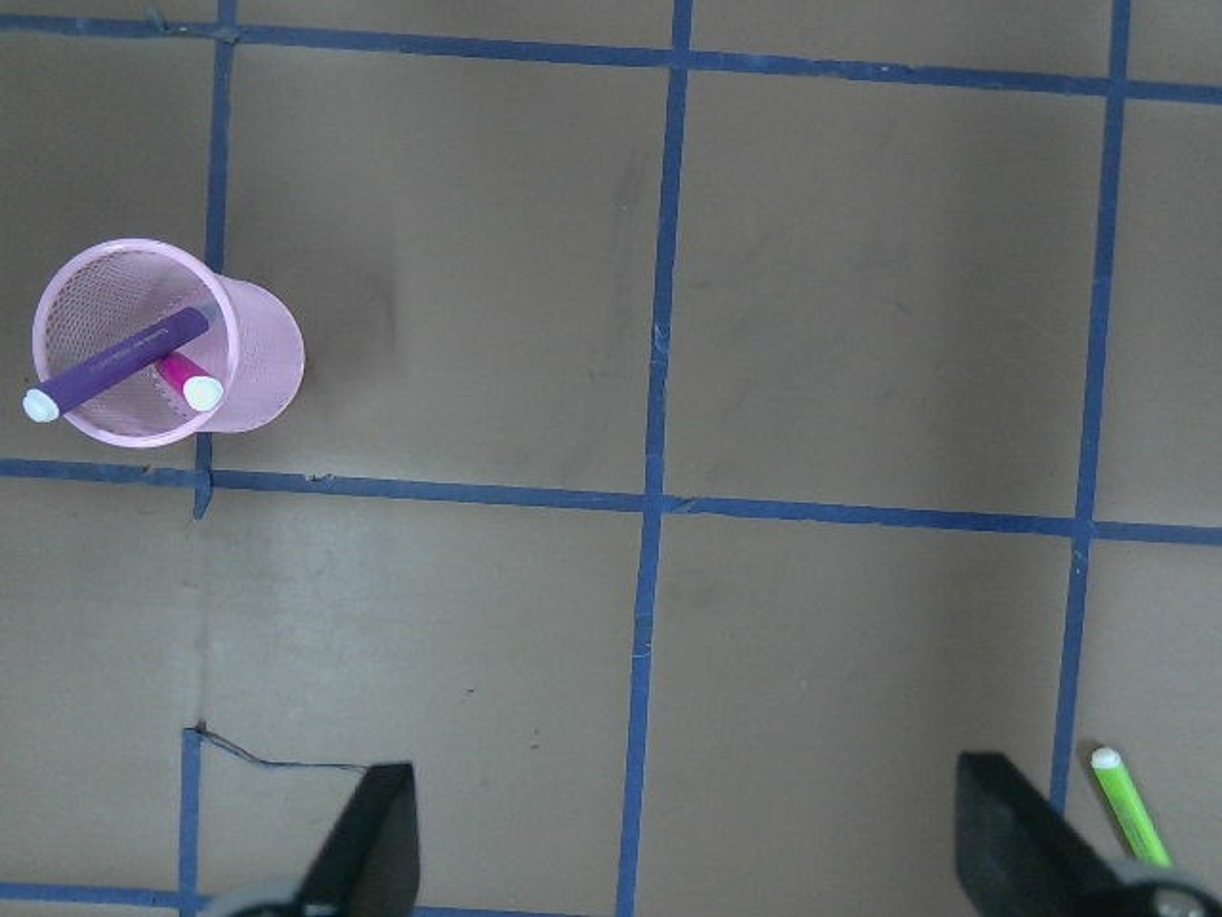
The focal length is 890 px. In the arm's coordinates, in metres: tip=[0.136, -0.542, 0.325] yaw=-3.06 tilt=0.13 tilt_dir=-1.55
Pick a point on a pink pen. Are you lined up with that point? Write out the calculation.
Pink pen: at (193, 383)
Going straight down, the gripper lands at: (635, 571)
Error right in the picture ≈ -0.193 m
Error up in the picture ≈ 0.097 m
Picture right, in the arm's axes = (cos(yaw), sin(yaw)) = (cos(-3.06), sin(-3.06)) = (-0.997, -0.082)
Picture up, in the arm's axes = (-sin(yaw), cos(yaw)) = (0.082, -0.997)
Move = error right × picture right + error up × picture up = -0.193 × (-0.997, -0.082) + 0.097 × (0.082, -0.997) = (0.200, -0.081) m
Goal = tip + move = (0.136, -0.542) + (0.200, -0.081) = (0.336, -0.623) m
Distance to move = √(0.200² + (-0.081)²) = 0.216 m
Lined up (within 0.02 m)? 0.216 ≥ 0.02, so no
